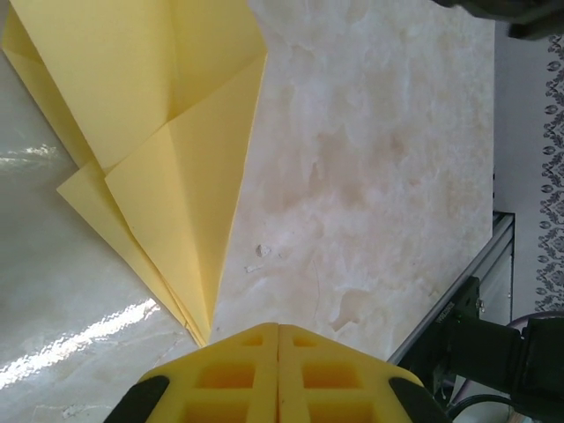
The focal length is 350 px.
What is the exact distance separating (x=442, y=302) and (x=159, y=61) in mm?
357

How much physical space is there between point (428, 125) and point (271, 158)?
0.197m

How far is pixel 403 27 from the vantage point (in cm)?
26.2

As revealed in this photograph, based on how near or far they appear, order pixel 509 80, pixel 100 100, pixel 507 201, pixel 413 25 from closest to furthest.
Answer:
1. pixel 100 100
2. pixel 413 25
3. pixel 509 80
4. pixel 507 201

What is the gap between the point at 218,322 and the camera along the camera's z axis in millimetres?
164

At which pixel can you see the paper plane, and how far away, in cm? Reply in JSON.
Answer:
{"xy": [168, 159], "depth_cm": 13.7}

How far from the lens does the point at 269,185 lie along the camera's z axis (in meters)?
0.179

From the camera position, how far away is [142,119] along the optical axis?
129mm

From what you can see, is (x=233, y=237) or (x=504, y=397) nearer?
(x=233, y=237)

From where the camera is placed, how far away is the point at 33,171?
10.8 centimetres

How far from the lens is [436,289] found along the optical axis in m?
0.358

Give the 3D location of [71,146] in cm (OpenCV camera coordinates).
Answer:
(-6.8, -2.3, 11.5)

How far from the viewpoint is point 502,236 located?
0.543 m

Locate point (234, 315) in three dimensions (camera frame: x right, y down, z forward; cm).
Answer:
(-2.0, 5.0, 17.1)

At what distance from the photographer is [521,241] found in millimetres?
583

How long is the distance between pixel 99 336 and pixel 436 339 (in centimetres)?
31.5

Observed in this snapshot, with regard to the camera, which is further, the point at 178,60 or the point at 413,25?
the point at 413,25

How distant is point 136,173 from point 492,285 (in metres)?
0.549
